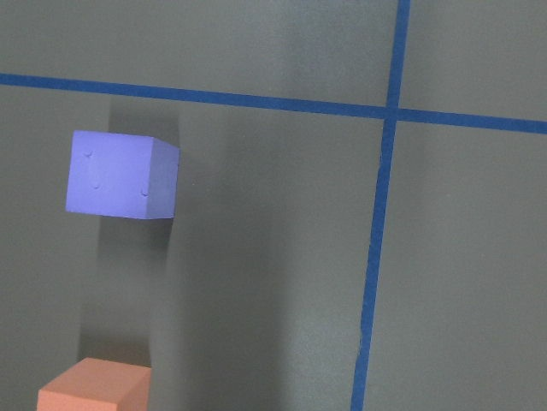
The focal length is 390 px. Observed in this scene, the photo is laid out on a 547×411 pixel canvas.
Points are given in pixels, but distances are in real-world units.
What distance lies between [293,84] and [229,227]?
0.436 feet

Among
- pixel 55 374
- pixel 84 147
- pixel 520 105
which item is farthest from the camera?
pixel 55 374

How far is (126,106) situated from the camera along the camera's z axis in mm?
345

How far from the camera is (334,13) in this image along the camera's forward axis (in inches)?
13.03

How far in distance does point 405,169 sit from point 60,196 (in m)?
0.300

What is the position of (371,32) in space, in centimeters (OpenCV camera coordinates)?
(8.1, -14.2, 32.8)

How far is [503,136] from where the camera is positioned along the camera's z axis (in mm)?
319

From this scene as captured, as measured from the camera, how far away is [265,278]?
13.17 inches

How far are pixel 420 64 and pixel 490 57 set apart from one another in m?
0.055

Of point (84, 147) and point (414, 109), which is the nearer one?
point (84, 147)

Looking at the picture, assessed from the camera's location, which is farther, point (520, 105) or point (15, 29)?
point (15, 29)

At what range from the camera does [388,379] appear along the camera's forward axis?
1.070 feet

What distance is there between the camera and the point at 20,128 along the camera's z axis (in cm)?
35.4

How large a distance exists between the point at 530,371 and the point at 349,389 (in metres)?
0.146

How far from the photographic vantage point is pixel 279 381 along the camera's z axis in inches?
13.13

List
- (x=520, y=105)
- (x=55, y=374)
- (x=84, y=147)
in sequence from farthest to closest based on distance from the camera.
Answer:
(x=55, y=374)
(x=520, y=105)
(x=84, y=147)

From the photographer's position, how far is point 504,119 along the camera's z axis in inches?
12.56

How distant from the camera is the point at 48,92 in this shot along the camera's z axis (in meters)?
0.352

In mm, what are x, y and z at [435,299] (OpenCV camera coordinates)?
(133, 78, 323)

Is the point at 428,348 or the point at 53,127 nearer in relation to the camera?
the point at 428,348

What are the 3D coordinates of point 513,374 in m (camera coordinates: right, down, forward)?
(0.194, 0.138, 0.318)

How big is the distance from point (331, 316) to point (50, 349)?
0.250m

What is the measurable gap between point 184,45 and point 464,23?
0.235 m
